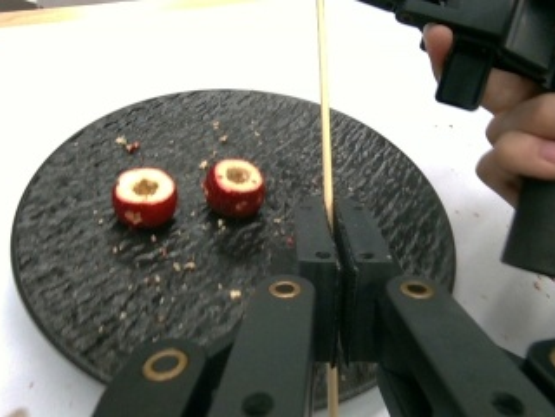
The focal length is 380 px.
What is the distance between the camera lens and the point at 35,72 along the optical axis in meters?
0.289

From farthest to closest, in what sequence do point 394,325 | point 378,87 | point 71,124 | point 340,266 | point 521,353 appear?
point 378,87 → point 71,124 → point 521,353 → point 340,266 → point 394,325

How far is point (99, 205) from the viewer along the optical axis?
0.606 feet

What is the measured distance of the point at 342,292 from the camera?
8.1 cm

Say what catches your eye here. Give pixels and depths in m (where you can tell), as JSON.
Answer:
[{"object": "black round plate", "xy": [68, 287], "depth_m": 0.148}, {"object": "thin wooden skewer", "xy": [323, 105]}]

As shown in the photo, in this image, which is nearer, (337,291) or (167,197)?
(337,291)

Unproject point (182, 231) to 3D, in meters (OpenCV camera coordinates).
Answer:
(-0.046, 0.011, 0.185)

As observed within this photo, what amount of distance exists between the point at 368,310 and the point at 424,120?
279 millimetres

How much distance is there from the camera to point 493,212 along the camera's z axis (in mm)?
241

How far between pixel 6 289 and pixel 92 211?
4.8 cm

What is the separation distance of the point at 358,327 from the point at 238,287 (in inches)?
3.86

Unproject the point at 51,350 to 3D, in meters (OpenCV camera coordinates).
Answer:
(-0.088, 0.055, 0.148)

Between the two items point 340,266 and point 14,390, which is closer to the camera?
point 340,266

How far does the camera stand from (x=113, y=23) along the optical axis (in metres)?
0.371

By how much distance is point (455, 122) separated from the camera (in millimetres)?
320

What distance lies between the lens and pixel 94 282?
0.502 feet

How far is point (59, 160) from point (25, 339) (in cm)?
8.7

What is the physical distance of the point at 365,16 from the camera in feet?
1.621
